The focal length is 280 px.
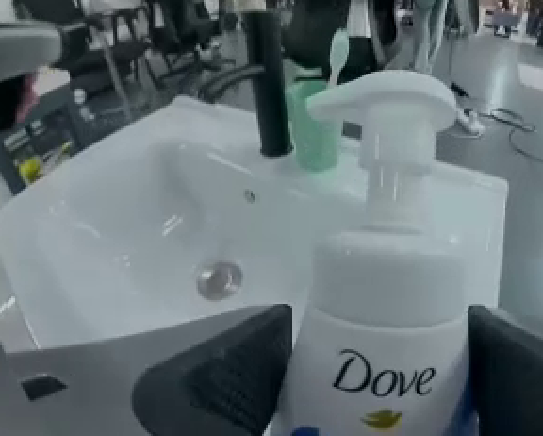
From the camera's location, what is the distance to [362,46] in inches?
37.58

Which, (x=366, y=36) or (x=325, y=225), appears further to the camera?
(x=366, y=36)

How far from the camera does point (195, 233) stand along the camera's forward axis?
0.450m

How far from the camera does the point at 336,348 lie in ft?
0.244

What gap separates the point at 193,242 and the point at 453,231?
35.2 centimetres

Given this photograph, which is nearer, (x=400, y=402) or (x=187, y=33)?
(x=400, y=402)

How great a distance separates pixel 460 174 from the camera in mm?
290

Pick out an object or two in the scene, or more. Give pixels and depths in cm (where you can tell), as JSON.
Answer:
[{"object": "sink", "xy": [110, 229]}, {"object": "white pump bottle", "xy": [374, 321], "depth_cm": 6.9}]

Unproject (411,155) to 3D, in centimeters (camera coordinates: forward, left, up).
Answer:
(7.5, -4.0, 1.8)

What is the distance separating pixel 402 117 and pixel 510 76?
3.152 metres

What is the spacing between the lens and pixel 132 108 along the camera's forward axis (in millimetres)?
2010

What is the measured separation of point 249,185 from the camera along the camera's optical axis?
0.379 meters

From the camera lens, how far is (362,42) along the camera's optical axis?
943 millimetres

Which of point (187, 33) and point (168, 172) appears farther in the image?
point (187, 33)

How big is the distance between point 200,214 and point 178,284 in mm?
107

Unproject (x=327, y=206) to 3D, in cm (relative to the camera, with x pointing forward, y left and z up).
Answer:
(31.6, -6.0, 1.2)

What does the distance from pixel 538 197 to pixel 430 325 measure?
1306 mm

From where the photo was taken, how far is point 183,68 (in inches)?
88.61
